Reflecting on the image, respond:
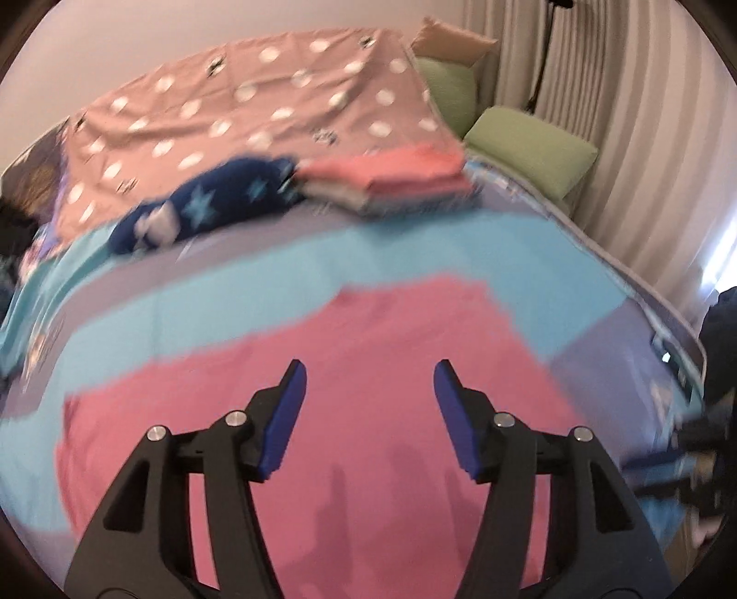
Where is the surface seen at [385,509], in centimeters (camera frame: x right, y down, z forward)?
(1.0, 13.3, 13.7)

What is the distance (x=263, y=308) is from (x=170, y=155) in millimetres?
724

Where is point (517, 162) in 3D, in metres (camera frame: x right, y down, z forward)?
(0.553, -0.482, 0.866)

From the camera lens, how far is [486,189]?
55.5cm

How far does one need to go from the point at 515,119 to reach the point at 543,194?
1.266 feet

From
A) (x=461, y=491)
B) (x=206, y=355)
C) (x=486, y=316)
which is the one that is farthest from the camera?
(x=486, y=316)

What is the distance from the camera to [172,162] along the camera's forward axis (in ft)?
1.930

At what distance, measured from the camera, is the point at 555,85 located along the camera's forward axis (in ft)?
2.497

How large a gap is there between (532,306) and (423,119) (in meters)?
0.908

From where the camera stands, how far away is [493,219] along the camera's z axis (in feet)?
1.422

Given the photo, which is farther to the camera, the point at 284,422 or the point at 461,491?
the point at 461,491

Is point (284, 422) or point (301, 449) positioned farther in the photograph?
point (301, 449)

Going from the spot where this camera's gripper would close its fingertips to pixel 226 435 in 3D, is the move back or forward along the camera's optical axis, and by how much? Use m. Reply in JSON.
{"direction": "back", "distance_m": 0.066}

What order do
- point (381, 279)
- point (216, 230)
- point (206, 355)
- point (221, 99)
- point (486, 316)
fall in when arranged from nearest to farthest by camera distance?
point (206, 355)
point (486, 316)
point (381, 279)
point (216, 230)
point (221, 99)

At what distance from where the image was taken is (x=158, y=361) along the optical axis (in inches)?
7.91

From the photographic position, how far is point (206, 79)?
2.137ft

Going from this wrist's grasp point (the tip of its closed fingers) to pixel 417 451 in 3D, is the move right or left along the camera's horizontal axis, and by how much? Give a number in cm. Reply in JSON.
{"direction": "right", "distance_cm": 3.2}

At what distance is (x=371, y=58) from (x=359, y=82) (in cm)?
15.0

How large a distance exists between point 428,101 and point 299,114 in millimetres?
528

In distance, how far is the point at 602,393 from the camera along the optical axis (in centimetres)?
19.8

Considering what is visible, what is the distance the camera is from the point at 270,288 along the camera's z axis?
0.274 meters

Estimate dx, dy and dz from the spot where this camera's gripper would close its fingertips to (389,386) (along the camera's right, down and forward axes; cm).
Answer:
(1.6, 3.4, 7.1)

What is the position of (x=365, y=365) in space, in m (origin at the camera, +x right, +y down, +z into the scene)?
(-0.003, 0.056, 0.214)

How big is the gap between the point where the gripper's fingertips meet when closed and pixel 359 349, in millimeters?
94

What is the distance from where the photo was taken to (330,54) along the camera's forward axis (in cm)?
78.1

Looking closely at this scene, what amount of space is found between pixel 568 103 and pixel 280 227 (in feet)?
4.079
